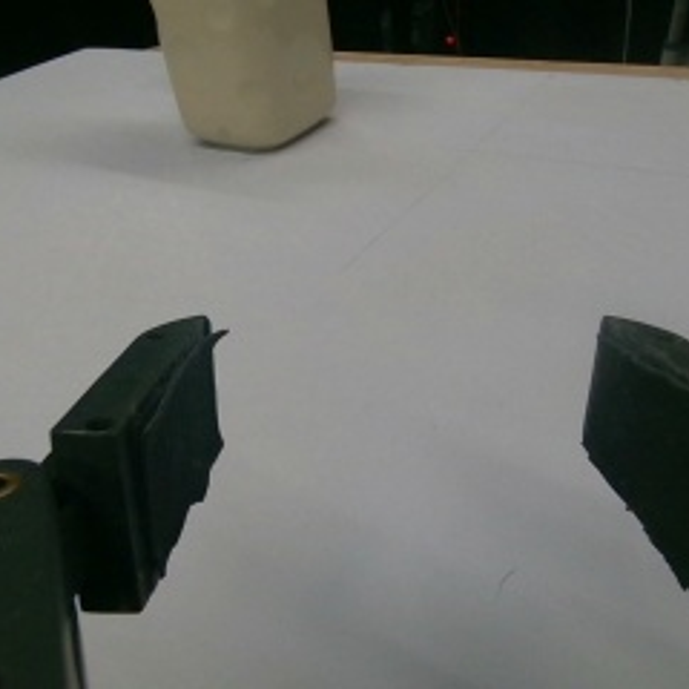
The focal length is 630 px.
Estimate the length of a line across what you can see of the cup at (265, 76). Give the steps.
True span ≈ 9.4 cm
Endpoints: (170, 76), (331, 76)
Apparent span = 331 - 170 = 161 px
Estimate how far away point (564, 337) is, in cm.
20.6
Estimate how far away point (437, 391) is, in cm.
19.3
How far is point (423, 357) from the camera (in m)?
0.207
